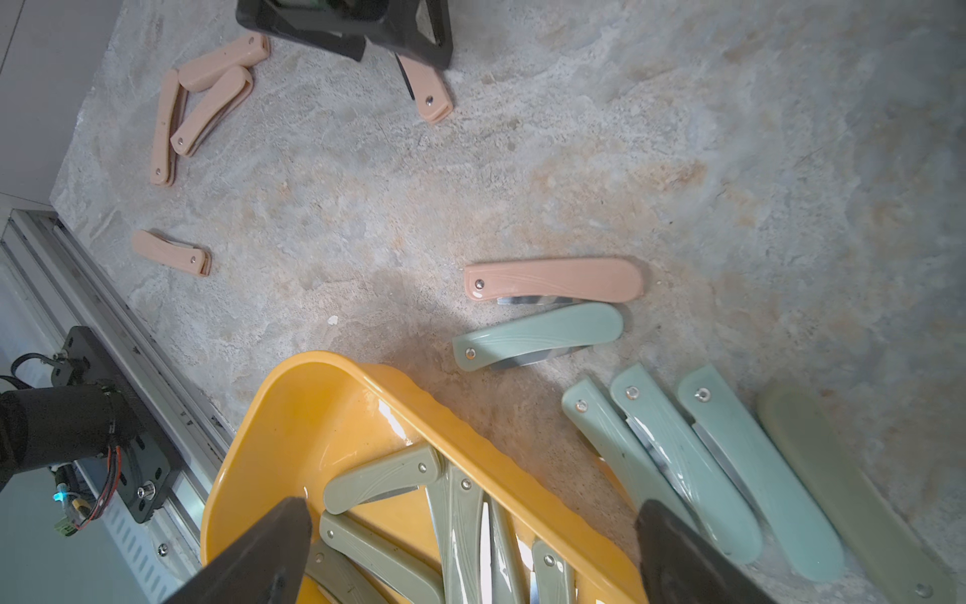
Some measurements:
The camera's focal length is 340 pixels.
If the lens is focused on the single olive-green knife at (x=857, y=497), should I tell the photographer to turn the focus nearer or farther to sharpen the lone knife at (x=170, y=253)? farther
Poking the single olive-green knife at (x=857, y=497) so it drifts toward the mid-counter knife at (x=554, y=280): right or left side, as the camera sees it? right
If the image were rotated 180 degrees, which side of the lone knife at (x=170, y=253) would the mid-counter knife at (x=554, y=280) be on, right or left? left
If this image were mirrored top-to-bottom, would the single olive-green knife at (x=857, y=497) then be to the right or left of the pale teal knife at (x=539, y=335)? right
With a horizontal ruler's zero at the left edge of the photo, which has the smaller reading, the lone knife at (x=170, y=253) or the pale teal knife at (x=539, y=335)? the lone knife
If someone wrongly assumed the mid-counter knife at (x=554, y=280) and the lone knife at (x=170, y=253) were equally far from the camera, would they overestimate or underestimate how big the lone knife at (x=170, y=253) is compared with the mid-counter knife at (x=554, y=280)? underestimate
